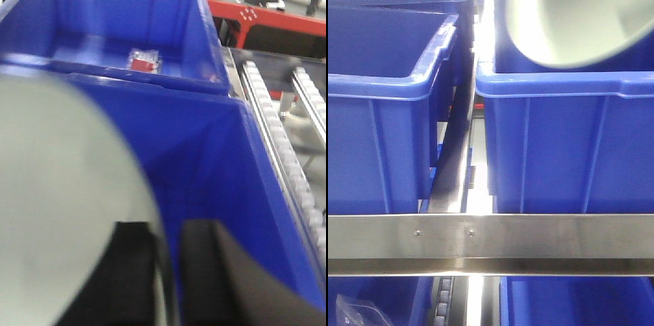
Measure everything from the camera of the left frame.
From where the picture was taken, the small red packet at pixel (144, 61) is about 740 mm away.
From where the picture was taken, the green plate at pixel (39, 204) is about 164 mm away.
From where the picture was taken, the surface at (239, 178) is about 410 mm away.
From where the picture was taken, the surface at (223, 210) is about 458 mm away.
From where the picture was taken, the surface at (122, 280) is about 80 mm away.
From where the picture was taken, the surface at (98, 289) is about 77 mm away.
